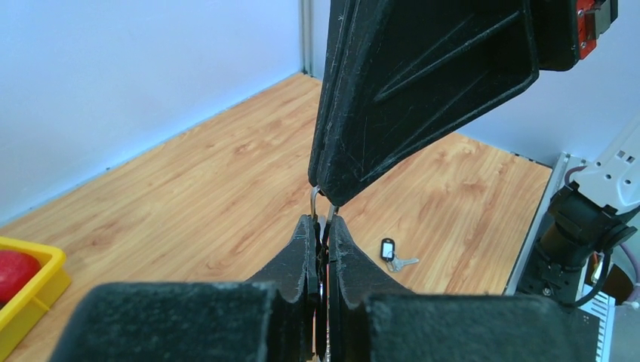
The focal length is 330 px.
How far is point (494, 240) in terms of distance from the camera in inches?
21.34

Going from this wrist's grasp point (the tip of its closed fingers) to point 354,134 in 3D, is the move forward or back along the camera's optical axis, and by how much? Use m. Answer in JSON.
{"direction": "back", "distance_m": 0.048}

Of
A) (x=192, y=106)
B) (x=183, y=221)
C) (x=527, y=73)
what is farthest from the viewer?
(x=192, y=106)

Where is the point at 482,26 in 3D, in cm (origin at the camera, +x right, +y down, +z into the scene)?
(4.8, -4.9, 9.9)

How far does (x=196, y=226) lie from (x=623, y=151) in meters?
0.600

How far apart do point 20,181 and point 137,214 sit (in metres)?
0.211

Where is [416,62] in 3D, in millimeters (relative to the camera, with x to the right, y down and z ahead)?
(27, -37, 98)

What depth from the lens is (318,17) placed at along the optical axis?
3.004 feet

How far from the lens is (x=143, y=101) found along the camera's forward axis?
672mm

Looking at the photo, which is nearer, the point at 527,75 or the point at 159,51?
the point at 527,75

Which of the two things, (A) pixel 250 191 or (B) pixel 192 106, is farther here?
(B) pixel 192 106

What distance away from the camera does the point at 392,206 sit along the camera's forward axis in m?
0.596

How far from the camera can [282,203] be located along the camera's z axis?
59.6 cm

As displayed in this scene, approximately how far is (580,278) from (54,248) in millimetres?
753

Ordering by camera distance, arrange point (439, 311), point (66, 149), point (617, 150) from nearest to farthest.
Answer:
point (439, 311) → point (617, 150) → point (66, 149)

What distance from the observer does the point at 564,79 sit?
64.3 centimetres

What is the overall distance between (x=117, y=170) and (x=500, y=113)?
0.841m

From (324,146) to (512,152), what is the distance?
0.814 metres

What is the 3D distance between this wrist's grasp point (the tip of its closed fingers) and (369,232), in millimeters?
413

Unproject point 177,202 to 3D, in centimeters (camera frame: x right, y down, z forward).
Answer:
(-26.9, 3.3, 59.0)

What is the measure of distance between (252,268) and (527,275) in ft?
1.362

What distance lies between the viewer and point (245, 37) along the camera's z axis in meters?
0.806

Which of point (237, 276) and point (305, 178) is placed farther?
point (305, 178)

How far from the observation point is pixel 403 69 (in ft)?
0.322

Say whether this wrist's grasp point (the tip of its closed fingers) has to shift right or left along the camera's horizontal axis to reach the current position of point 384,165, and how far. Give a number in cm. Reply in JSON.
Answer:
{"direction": "right", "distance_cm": 2.1}

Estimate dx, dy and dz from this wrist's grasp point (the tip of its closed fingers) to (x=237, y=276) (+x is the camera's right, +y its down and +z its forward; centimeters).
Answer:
(-13.1, 12.0, 33.6)

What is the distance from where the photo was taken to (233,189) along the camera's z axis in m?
0.617
